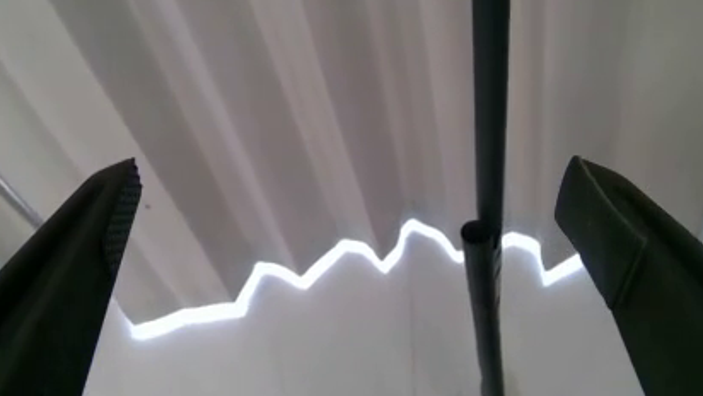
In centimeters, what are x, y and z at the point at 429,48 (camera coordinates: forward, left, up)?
(95.4, -12.9, 25.3)

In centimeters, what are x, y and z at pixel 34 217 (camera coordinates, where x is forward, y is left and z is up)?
(128.4, 76.7, -4.8)

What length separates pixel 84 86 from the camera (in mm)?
986

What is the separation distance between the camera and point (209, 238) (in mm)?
1300

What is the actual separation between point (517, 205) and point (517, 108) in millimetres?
273

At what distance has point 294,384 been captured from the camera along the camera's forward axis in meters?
1.179

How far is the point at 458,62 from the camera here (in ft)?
3.182

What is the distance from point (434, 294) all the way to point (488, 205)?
814mm

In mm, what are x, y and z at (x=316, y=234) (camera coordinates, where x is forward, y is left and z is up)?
(1313, 85, -87)

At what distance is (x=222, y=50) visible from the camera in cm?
93.6

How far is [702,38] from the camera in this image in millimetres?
942

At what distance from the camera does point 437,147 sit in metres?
1.133

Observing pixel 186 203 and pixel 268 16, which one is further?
pixel 186 203

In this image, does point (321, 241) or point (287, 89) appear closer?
point (287, 89)

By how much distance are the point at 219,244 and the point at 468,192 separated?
0.592m

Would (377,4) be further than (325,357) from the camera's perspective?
No

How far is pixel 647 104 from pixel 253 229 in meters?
0.858

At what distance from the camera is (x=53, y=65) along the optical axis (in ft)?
3.110

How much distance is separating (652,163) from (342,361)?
74.7cm

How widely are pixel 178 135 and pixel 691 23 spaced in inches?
36.01

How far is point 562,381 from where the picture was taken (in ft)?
3.633
